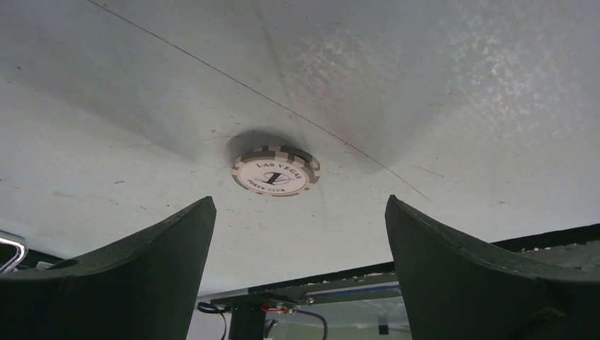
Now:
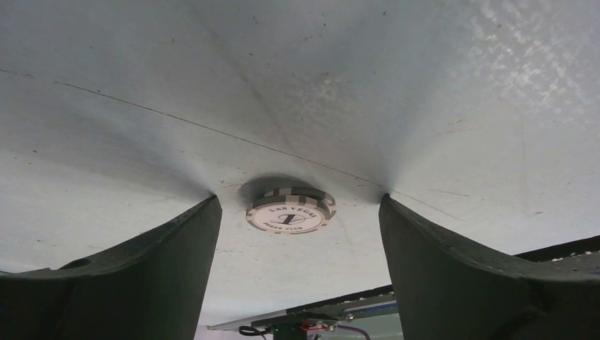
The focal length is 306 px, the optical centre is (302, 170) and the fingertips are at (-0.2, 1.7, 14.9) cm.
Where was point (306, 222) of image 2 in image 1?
[289, 184]
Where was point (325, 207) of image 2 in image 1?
[311, 169]
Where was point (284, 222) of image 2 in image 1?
[268, 181]
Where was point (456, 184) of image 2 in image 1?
[435, 162]
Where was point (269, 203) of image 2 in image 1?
[258, 157]
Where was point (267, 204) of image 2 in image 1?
[256, 157]
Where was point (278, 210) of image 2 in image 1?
[266, 166]
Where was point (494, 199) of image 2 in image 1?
[466, 183]
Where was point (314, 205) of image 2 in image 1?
[302, 165]
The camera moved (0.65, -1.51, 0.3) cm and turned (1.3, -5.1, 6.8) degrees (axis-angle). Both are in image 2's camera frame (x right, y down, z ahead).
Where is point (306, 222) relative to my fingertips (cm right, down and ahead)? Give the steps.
Same point in image 1: (289, 184)
Lens distortion: small
Corrected for the turn = (289, 184) rotated by (-1.3, 5.1, -6.8) degrees = (318, 191)
Shift in y = 191 - 222 = -31 px
Pixels from centre = 191 - 170 = 21 px
Depth = (focal length · move down - pixels from centre · move ahead) / shift = (306 · (-1.51) - 21 · 0.3) / (-31) = (-462.06 - 6.3) / (-31) = -468.36 / (-31) = 15.1 cm
Right of the camera = (x - centre x) · depth / focal length = (306 - 302) · 15.1 / 306 = 0.2 cm
Down from the camera = (y - centre y) · depth / focal length = (222 - 170) · 15.1 / 306 = 2.6 cm
Offset = (right, down, depth) - fingertips = (0.2, 2.6, 15.1) - (-0.2, 1.7, 14.9) = (0.4, 0.9, 0.2) cm
Between the fingers? yes
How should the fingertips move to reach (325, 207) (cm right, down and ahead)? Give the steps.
Same point in image 1: (311, 169)
Lens distortion: small
Corrected for the turn = (311, 169) rotated by (-1.3, 5.1, -6.8) degrees = (339, 173)
Shift in y = 173 - 207 = -34 px
Pixels from centre = 173 - 170 = 3 px
Depth = (focal length · move down - pixels from centre · move ahead) / shift = (306 · (-1.51) - 3 · 0.3) / (-34) = (-462.06 - 0.9) / (-34) = -462.96 / (-34) = 13.6 cm
Right of the camera = (x - centre x) · depth / focal length = (325 - 302) · 13.6 / 306 = 1.0 cm
Down from the camera = (y - centre y) · depth / focal length = (207 - 170) · 13.6 / 306 = 1.6 cm
Offset = (right, down, depth) - fingertips = (1.0, 1.6, 13.6) - (-0.2, 1.7, 14.9) = (1.2, -0.1, -1.3) cm
Between the fingers? maybe
